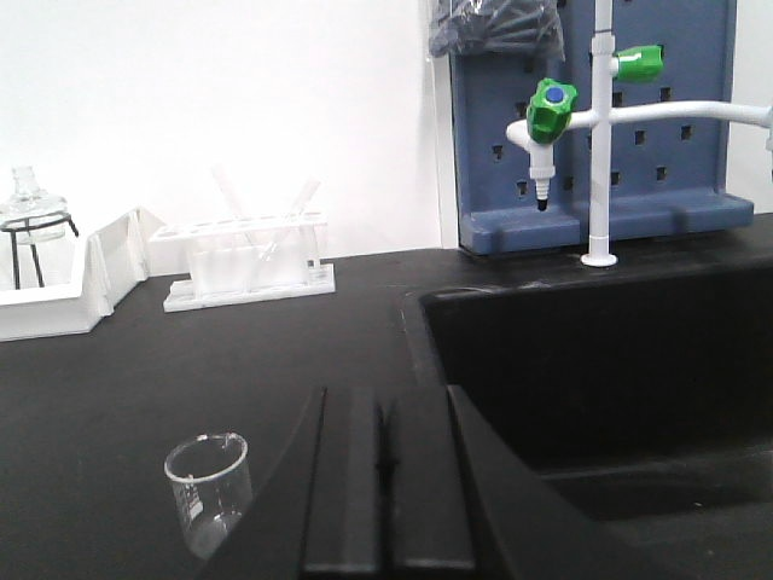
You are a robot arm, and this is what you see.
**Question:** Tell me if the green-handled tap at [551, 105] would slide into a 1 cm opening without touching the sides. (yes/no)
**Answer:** no

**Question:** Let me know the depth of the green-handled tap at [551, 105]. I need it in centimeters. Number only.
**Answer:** 53.9

